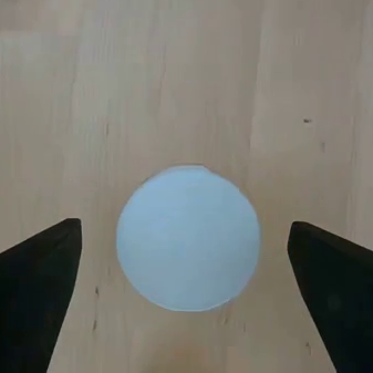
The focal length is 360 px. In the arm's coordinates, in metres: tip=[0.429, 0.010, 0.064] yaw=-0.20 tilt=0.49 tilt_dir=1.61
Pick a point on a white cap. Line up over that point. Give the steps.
White cap: pixel (189, 238)
Where the gripper would land: (187, 239)
Gap right in the image ~ 0.001 m
Gap up in the image ~ 0.000 m
Image right, in the arm's axes = (cos(yaw), sin(yaw)) = (cos(-0.20), sin(-0.20)) = (0.980, -0.199)
Image up, in the arm's axes = (-sin(yaw), cos(yaw)) = (0.199, 0.980)
Move = gap right * image right + gap up * image up = 0.001 * (0.980, -0.199) + 0.000 * (0.199, 0.980) = (0.001, 0.000) m
Target = tip + move = (0.429, 0.010) + (0.001, 0.000) = (0.430, 0.010) m
Distance to move = sqrt(0.001**2 + 0.000**2) = 0.001 m
Lined up before the move (within 0.02 m)? 0.001 < 0.02, so yes
